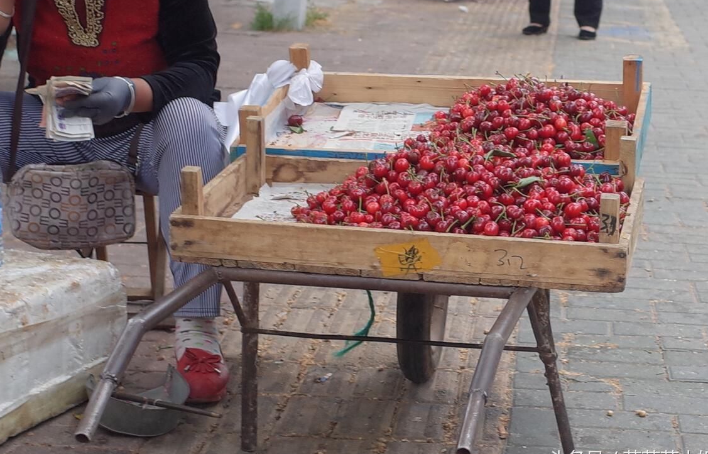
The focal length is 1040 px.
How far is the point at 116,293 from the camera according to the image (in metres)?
3.25

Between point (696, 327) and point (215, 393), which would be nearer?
point (215, 393)

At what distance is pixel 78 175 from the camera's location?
10.9 ft

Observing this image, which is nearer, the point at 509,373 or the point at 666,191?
the point at 509,373

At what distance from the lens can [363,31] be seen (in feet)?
35.2

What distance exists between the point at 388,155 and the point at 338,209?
1.04ft

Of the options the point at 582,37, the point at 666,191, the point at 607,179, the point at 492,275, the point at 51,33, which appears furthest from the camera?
the point at 582,37

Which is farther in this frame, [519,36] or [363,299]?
[519,36]

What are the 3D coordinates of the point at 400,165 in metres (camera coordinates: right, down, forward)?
(0.13, -0.17, 2.81)

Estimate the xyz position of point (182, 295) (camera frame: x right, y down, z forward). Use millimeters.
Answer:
(-404, 162, 2444)

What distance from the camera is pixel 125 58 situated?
133 inches

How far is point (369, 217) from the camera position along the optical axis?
8.67 ft

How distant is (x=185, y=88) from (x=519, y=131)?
106 centimetres

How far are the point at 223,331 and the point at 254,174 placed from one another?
38.5 inches

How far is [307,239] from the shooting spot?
97.0 inches

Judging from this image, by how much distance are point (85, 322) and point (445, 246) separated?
1.28m

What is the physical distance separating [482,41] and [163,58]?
7.27 meters

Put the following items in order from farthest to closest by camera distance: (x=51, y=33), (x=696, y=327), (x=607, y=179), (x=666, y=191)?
(x=666, y=191)
(x=696, y=327)
(x=51, y=33)
(x=607, y=179)

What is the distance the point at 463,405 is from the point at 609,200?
116 cm

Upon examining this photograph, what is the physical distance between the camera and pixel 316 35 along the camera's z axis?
34.2 feet

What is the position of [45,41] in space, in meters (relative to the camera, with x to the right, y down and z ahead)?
(-0.99, -0.60, 3.34)

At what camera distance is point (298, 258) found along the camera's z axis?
2.48 m

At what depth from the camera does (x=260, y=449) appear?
300 cm
